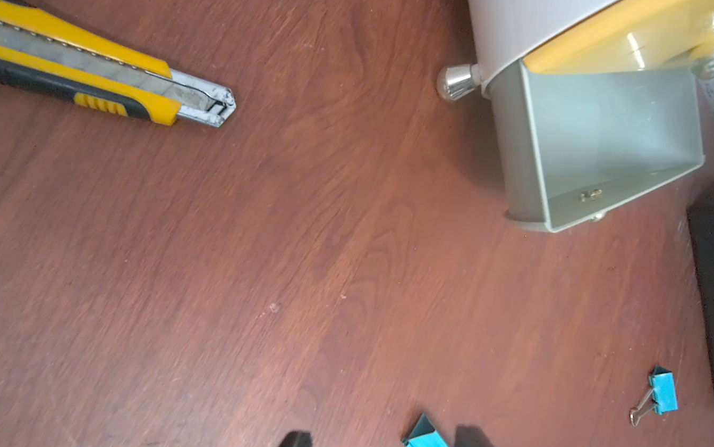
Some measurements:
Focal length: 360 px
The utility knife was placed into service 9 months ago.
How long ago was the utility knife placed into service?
9 months ago

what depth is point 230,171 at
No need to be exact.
21 cm

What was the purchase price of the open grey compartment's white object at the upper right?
The price cannot be determined from the photo.

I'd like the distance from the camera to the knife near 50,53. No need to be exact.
16 cm

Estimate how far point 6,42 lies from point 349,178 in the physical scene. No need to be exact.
16 cm

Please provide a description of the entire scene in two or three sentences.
A reddish-brown wood-grain surface holds a yellow and black utility knife at the upper left and a white object with an open grey compartment and a yellow part at the upper right. A blue-teal binder clip lies at the lower right, and another is partly visible at the bottom edge. Dark, blurred gripper tips also appear along the bottom edge.

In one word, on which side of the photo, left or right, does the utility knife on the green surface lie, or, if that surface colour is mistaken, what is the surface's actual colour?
Brown

